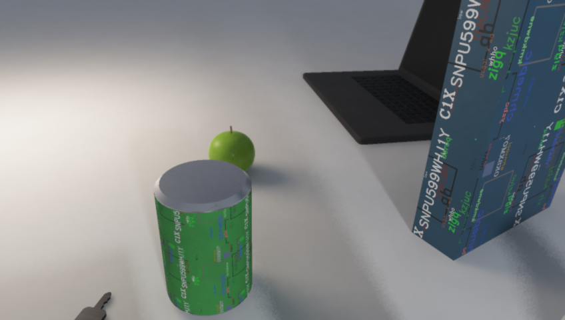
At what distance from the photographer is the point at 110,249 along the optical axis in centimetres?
41.4

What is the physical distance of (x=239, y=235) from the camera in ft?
1.047

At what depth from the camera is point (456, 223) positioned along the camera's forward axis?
15.71 inches

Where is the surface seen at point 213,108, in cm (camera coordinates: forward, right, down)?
(75.8, -12.4, -9.3)

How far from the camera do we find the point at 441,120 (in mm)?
386

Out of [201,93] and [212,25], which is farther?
[212,25]

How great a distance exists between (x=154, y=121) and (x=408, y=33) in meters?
1.032

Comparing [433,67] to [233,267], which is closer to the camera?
[233,267]

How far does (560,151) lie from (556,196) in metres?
0.105

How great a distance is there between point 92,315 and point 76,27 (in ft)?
4.167

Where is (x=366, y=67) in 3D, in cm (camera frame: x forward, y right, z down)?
(103.4, 20.7, -22.9)

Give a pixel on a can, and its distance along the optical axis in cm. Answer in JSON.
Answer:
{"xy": [205, 235], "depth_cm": 30.2}

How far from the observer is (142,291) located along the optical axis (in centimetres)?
36.6

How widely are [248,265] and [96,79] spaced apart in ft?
2.284

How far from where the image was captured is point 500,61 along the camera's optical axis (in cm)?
32.7

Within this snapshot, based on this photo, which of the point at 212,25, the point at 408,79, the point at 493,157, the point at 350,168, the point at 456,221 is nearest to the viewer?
the point at 493,157

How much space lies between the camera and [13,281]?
37.3 centimetres

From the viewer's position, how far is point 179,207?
0.294 meters
